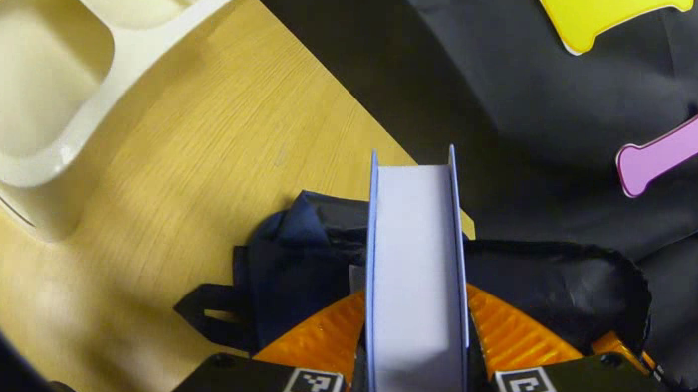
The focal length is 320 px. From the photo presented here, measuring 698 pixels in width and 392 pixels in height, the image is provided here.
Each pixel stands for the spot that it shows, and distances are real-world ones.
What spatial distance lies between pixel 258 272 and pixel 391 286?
15.5cm

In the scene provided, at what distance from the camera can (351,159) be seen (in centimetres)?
44.4

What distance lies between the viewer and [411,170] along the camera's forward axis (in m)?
0.140

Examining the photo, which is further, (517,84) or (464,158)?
(464,158)

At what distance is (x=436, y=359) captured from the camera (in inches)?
3.88

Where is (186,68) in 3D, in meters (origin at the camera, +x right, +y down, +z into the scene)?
(-0.176, -0.138, 0.270)

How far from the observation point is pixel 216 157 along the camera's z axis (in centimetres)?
27.8

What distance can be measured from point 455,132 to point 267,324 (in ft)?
1.370

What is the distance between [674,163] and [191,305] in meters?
0.745

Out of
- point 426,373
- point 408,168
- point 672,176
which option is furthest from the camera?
point 672,176

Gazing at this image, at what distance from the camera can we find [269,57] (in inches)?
14.73

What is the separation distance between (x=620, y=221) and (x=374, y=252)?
633mm

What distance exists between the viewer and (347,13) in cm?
36.7

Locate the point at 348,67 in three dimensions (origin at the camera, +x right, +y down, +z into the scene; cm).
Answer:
(-0.9, -22.3, 45.0)

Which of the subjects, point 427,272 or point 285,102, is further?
point 285,102

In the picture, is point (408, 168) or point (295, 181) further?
point (295, 181)

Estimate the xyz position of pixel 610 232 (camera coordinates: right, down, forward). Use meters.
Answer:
(0.527, 0.107, 0.482)

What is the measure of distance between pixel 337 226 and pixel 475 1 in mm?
364

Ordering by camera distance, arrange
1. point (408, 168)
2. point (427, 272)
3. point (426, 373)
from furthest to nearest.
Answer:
1. point (408, 168)
2. point (427, 272)
3. point (426, 373)

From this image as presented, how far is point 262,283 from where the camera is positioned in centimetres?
23.7

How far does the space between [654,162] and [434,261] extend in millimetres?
575

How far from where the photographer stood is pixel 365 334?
0.105m

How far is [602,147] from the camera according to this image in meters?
0.403
